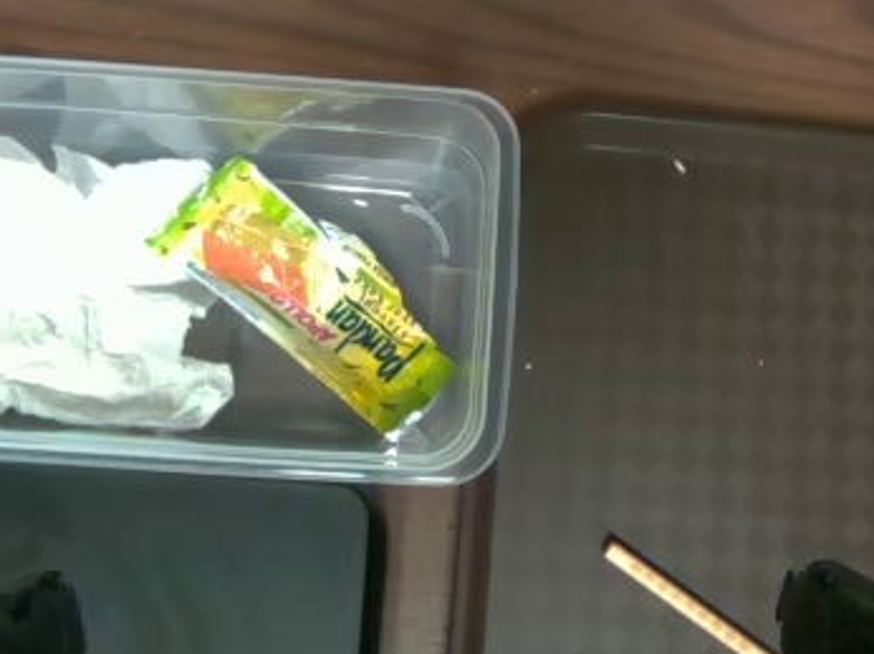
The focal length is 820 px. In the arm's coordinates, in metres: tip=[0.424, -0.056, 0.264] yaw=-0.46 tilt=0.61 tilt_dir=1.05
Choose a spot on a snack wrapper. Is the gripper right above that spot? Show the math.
Snack wrapper: at (286, 266)
Spot straight below the gripper: (395, 492)
Gap right in the image ≈ -0.048 m
Gap up in the image ≈ 0.095 m
Image right, in the arm's axes = (cos(yaw), sin(yaw)) = (cos(-0.46), sin(-0.46)) = (0.896, -0.444)
Image up, in the arm's axes = (-sin(yaw), cos(yaw)) = (0.444, 0.896)
Move = gap right * image right + gap up * image up = -0.048 * (0.896, -0.444) + 0.095 * (0.444, 0.896) = (-0.001, 0.106) m
Target = tip + move = (0.424, -0.056) + (-0.001, 0.106) = (0.423, 0.050) m
Distance to move = sqrt((-0.001)^2 + 0.106^2) = 0.106 m
Lined up (within 0.02 m)? 0.106 >= 0.02, so no
